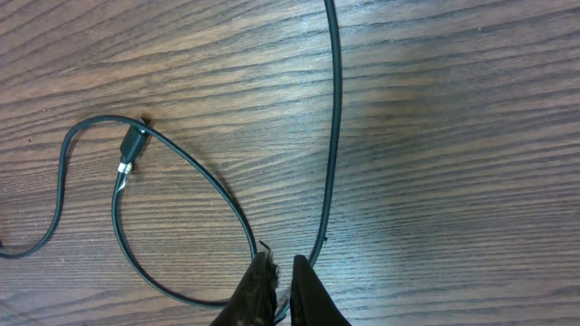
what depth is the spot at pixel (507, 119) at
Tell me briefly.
Close to 13.4 centimeters.
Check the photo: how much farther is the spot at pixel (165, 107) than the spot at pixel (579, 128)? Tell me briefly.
By about 4.3 centimeters.
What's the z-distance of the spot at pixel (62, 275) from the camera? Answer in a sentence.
I'd say 24.3 centimeters.
